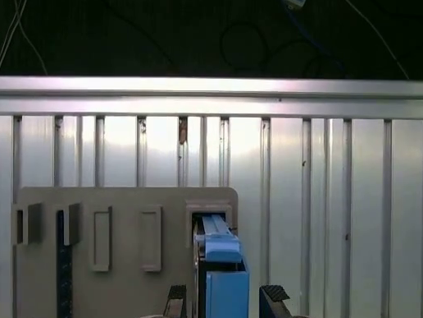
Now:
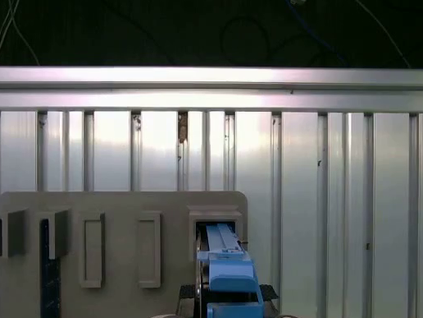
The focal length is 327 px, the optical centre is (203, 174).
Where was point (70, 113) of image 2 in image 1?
[84, 118]
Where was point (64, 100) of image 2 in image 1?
[78, 106]
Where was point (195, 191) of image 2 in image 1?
[193, 187]
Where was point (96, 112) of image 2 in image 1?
[106, 117]
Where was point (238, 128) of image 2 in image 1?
[232, 132]
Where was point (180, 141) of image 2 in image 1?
[181, 143]
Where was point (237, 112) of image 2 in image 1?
[231, 118]
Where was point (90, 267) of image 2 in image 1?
[100, 253]
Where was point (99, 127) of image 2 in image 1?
[109, 130]
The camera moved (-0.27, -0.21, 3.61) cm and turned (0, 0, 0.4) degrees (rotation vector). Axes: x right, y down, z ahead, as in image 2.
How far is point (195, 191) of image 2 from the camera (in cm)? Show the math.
Match in image 1: (193, 187)
Lens distortion: small
With the camera's turn undone = (193, 187) rotated by (0, 0, -0.4) degrees = (193, 187)
Shift in y = 187 − 191 = -4 px, too small to triangulate
Depth by eye ≈ 27.0 cm
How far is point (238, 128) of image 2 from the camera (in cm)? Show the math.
Match in image 1: (232, 132)
Lens distortion: small
With the camera's turn undone = (232, 132) rotated by (0, 0, -0.4) degrees = (232, 132)
Shift in x = 232 − 238 = -6 px, too small to triangulate
Depth by eye ≈ 27.8 cm
